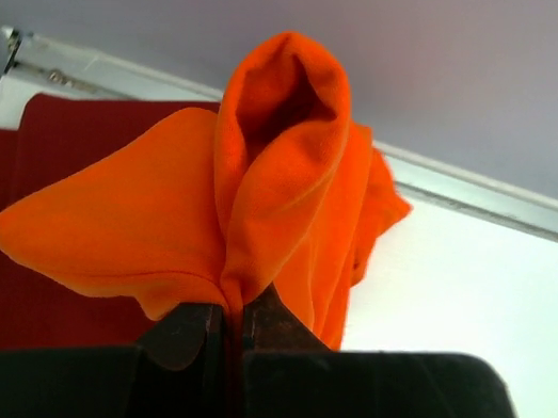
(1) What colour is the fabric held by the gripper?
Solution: Bright orange
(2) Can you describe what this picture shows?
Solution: A black gripper is pinching a piece of cloth above a white surface, with a dark red item lying to the left and a grey area behind.
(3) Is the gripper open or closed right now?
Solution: The gripper is closed on some fabric.
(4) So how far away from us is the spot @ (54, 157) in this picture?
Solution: Approximately 27.0 cm.
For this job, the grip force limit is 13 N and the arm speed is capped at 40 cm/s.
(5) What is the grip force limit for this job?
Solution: The grip force limit is 13 N.
